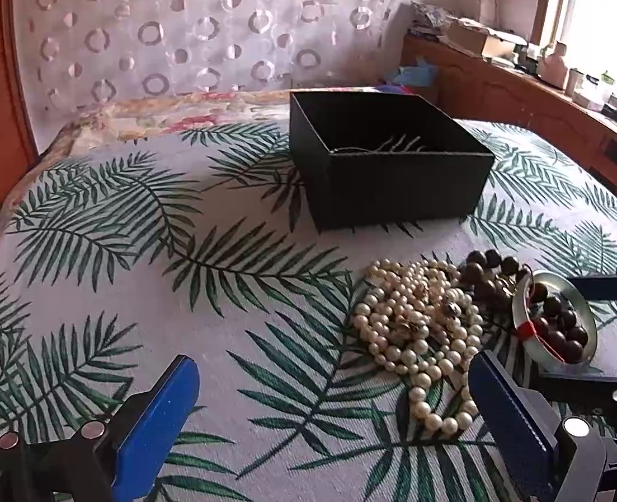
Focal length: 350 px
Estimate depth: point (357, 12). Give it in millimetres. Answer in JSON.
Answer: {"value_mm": 1734}
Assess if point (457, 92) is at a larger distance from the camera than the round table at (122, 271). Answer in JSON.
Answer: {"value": true}
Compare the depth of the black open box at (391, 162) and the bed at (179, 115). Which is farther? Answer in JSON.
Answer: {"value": "bed"}
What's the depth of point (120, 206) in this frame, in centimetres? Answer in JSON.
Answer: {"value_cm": 24.3}
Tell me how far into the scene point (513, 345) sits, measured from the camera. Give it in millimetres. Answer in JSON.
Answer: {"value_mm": 164}
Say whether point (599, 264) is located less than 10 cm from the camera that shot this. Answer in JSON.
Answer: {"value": false}
